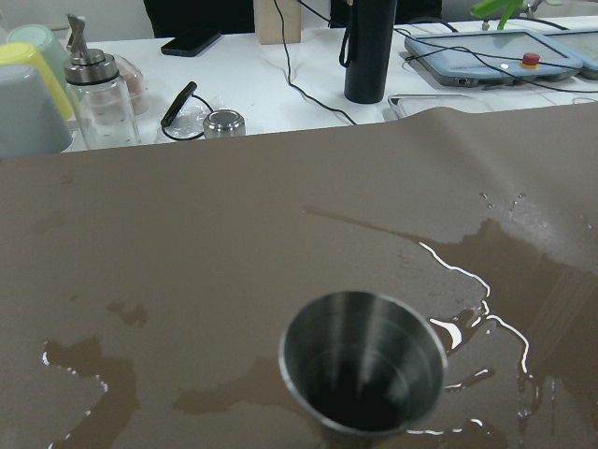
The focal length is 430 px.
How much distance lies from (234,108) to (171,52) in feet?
0.984

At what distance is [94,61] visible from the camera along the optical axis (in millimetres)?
435

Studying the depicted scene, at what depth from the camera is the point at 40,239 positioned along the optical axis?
1.078 ft

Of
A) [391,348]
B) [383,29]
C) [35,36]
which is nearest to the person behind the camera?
[391,348]

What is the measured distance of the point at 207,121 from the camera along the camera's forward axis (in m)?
0.595

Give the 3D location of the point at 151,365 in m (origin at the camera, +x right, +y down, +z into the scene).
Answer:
(-0.085, 0.080, 0.251)

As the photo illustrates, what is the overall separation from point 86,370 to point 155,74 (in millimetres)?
722

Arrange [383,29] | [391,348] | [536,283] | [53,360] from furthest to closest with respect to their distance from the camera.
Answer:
[383,29] > [536,283] > [53,360] > [391,348]

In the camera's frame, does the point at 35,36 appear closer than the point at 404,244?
No

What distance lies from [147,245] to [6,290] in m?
0.095

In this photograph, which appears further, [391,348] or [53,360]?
[53,360]

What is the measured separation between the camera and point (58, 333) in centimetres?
26.6

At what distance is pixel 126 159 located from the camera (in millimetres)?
416

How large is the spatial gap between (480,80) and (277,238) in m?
0.663

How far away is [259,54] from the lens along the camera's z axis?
93.2 cm

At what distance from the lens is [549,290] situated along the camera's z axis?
298 millimetres

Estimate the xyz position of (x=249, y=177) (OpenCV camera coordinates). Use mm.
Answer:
(-46, -45, 397)

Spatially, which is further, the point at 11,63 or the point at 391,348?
the point at 11,63

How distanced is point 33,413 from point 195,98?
610 mm

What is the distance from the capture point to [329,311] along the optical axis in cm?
16.4

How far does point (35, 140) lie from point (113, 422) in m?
0.346

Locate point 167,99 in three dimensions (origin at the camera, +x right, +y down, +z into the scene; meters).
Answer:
(-0.229, -0.221, 0.756)

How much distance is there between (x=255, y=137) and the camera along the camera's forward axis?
451mm
